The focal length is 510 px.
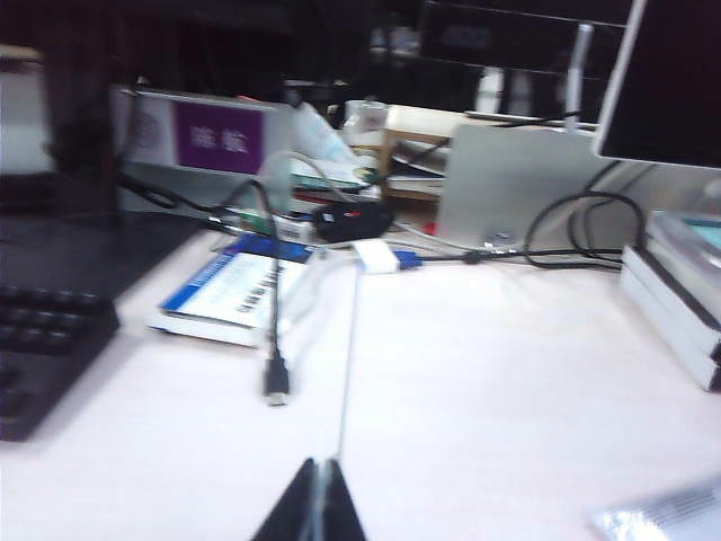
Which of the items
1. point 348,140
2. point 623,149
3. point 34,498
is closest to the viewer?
point 34,498

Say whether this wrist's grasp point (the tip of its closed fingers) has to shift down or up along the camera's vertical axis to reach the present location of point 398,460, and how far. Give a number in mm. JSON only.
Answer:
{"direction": "down", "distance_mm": 92}

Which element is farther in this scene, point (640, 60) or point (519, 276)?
point (519, 276)

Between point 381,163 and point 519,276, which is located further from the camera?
point 381,163

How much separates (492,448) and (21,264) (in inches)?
19.24

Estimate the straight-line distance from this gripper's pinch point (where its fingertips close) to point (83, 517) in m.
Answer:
0.272

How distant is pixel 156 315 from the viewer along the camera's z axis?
1.496 ft

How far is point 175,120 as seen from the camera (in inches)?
24.62

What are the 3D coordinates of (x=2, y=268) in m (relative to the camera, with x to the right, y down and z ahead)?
(-0.368, -0.003, 0.514)

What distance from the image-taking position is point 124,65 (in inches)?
22.41

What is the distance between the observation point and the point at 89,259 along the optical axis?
547 millimetres

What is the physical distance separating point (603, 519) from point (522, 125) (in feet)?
1.621

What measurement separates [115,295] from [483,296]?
1.262 ft

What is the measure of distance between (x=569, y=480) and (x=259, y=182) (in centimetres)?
48.7

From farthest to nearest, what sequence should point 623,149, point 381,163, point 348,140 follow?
point 348,140 → point 381,163 → point 623,149

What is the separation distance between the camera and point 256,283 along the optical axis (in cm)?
51.3

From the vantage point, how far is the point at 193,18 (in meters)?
0.428

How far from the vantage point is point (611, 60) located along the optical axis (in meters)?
0.749

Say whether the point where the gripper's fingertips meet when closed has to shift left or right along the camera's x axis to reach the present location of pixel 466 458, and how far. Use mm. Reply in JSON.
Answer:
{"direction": "right", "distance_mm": 77}

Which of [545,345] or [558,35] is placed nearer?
[545,345]

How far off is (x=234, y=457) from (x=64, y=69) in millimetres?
439

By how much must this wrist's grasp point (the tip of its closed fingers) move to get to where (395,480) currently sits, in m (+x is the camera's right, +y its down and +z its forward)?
(0.026, 0.100, 0.243)

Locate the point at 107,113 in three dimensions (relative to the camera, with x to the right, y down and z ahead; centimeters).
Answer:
(-28.4, -17.2, 55.7)

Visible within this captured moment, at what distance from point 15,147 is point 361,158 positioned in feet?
1.486

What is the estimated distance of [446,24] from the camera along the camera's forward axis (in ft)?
2.388

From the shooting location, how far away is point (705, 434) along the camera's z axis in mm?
408

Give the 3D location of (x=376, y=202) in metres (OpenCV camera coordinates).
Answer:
(0.009, -0.097, 0.711)
